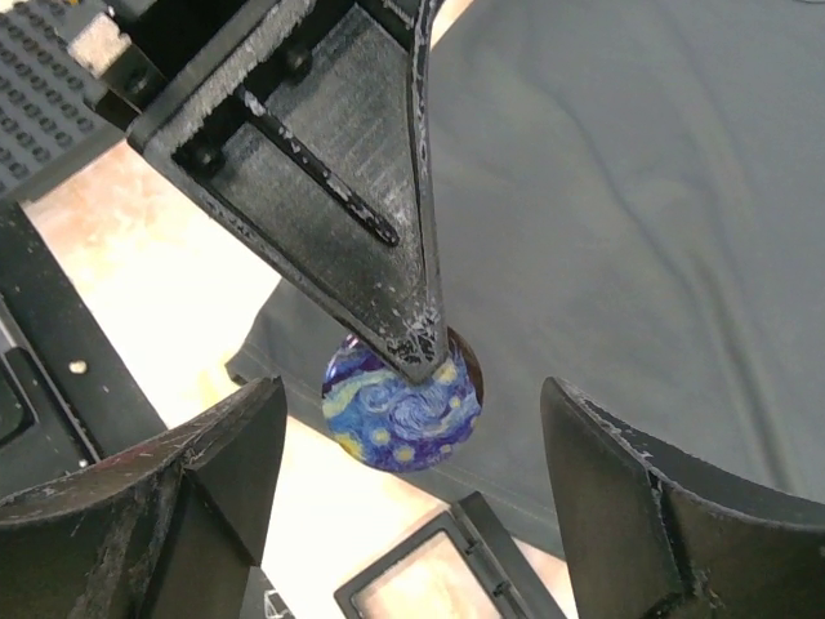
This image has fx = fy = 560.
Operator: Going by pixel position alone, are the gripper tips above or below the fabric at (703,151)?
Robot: The gripper tips appear below the fabric at (703,151) in the image.
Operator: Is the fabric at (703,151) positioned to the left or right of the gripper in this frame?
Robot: Right, no doubt.
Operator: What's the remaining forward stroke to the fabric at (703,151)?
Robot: 26.7 cm along the approach axis.
